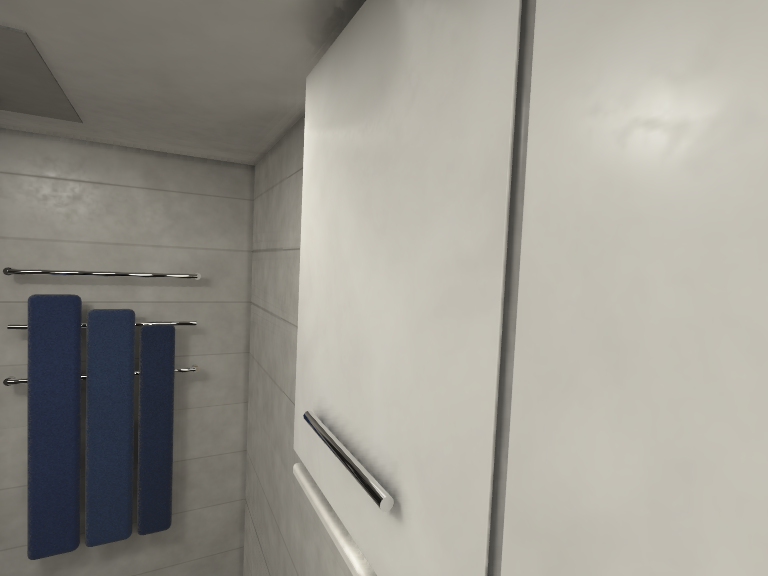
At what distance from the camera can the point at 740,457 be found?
238 mm

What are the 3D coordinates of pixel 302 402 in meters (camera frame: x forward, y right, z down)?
(0.995, -0.196, 0.275)

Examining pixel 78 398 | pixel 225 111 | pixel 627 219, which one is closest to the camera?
pixel 627 219

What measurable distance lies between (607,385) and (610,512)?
3.67 inches

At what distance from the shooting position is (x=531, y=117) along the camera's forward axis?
0.379 m

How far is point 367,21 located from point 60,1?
74.5 cm

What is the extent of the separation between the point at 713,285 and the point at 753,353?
0.043 meters

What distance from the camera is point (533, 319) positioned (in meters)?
0.373

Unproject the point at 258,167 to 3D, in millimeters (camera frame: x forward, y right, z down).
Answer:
(2314, -702, -674)

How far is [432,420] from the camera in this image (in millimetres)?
512

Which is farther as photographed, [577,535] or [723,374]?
[577,535]

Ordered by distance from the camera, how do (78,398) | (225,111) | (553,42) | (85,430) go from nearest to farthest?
(553,42) → (225,111) → (78,398) → (85,430)

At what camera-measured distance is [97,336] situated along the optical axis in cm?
197.9

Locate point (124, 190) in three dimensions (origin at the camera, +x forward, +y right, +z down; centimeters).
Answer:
(212.4, -133.2, -50.1)

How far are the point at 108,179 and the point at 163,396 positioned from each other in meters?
1.136

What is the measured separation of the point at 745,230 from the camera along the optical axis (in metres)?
0.237

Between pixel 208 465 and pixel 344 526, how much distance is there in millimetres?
1959

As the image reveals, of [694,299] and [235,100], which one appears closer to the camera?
[694,299]

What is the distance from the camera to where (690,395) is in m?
0.261

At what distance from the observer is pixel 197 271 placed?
2.308m

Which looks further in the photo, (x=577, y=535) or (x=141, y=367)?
(x=141, y=367)

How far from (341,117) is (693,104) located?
0.641 meters

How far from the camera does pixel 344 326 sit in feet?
2.522
